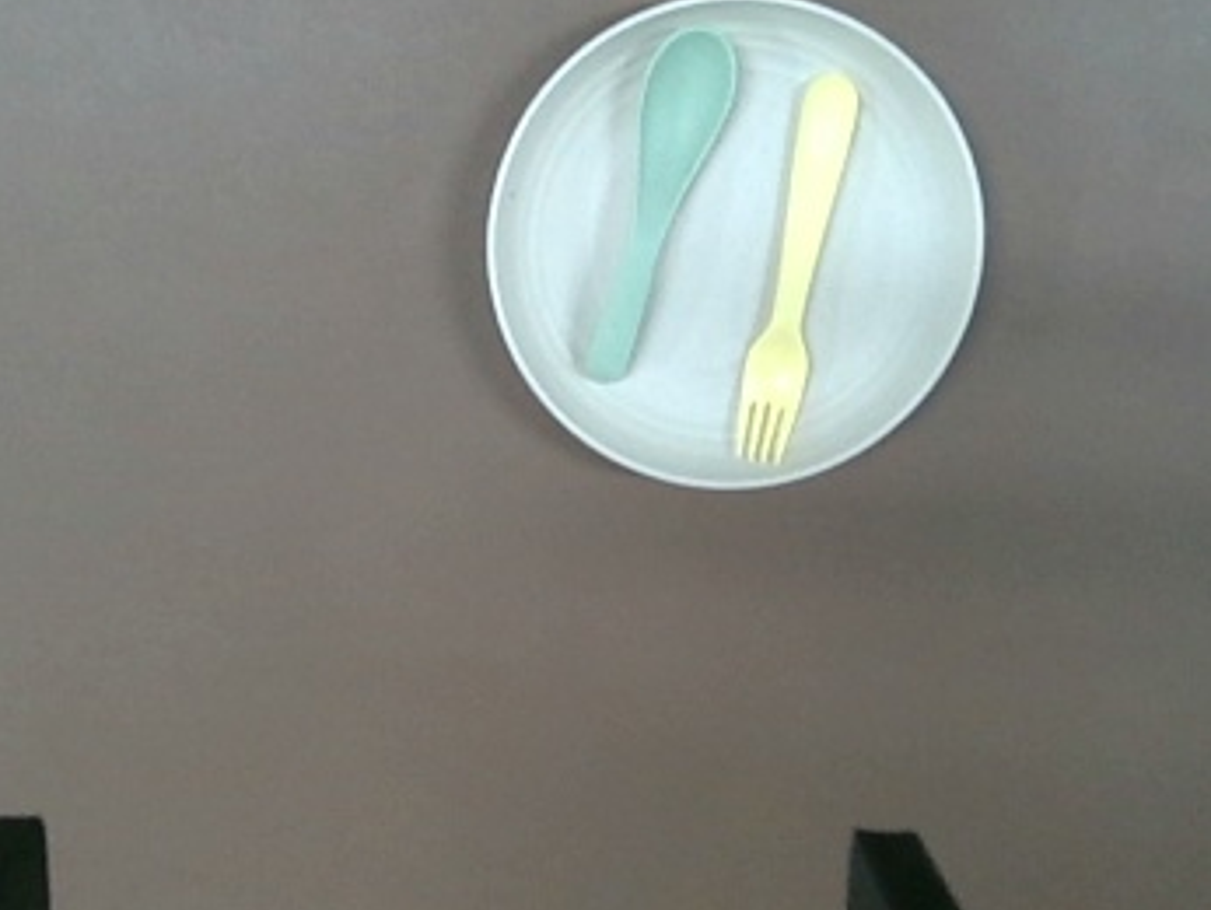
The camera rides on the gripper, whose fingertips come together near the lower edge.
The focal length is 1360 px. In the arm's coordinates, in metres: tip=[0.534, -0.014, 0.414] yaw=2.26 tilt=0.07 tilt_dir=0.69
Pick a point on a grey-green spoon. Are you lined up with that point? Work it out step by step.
Grey-green spoon: at (649, 197)
Where the gripper would land: (511, 383)
Error right in the image ≈ 0.058 m
Error up in the image ≈ 0.077 m
Image right, in the arm's axes = (cos(yaw), sin(yaw)) = (cos(2.26), sin(2.26)) = (-0.636, 0.772)
Image up, in the arm's axes = (-sin(yaw), cos(yaw)) = (-0.772, -0.636)
Move = error right × image right + error up × image up = 0.058 × (-0.636, 0.772) + 0.077 × (-0.772, -0.636) = (-0.096, -0.004) m
Goal = tip + move = (0.534, -0.014) + (-0.096, -0.004) = (0.438, -0.018) m
Distance to move = √((-0.096)² + (-0.004)²) = 0.096 m
Lined up (within 0.02 m)? 0.096 ≥ 0.02, so no
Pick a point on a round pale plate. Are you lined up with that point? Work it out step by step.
Round pale plate: at (880, 323)
Where the gripper would land: (511, 383)
Error right in the image ≈ 0.155 m
Error up in the image ≈ 0.021 m
Image right, in the arm's axes = (cos(yaw), sin(yaw)) = (cos(2.26), sin(2.26)) = (-0.636, 0.772)
Image up, in the arm's axes = (-sin(yaw), cos(yaw)) = (-0.772, -0.636)
Move = error right × image right + error up × image up = 0.155 × (-0.636, 0.772) + 0.021 × (-0.772, -0.636) = (-0.115, 0.106) m
Goal = tip + move = (0.534, -0.014) + (-0.115, 0.106) = (0.419, 0.092) m
Distance to move = √((-0.115)² + 0.106²) = 0.156 m
Lined up (within 0.02 m)? 0.156 ≥ 0.02, so no
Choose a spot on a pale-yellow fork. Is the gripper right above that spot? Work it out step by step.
Pale-yellow fork: at (796, 271)
Where the gripper would land: (511, 383)
Error right in the image ≈ 0.119 m
Error up in the image ≈ 0.045 m
Image right, in the arm's axes = (cos(yaw), sin(yaw)) = (cos(2.26), sin(2.26)) = (-0.636, 0.772)
Image up, in the arm's axes = (-sin(yaw), cos(yaw)) = (-0.772, -0.636)
Move = error right × image right + error up × image up = 0.119 × (-0.636, 0.772) + 0.045 × (-0.772, -0.636) = (-0.110, 0.063) m
Goal = tip + move = (0.534, -0.014) + (-0.110, 0.063) = (0.424, 0.049) m
Distance to move = √((-0.110)² + 0.063²) = 0.127 m
Lined up (within 0.02 m)? 0.127 ≥ 0.02, so no
